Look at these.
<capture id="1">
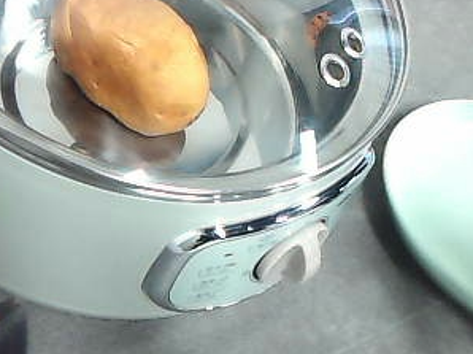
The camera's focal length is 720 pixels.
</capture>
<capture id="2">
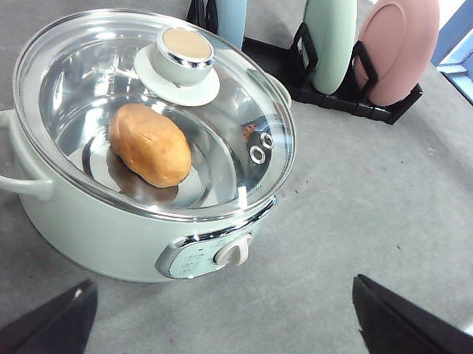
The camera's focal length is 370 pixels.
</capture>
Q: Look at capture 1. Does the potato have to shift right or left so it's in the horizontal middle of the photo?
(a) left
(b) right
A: b
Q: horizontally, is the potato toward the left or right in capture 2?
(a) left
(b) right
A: a
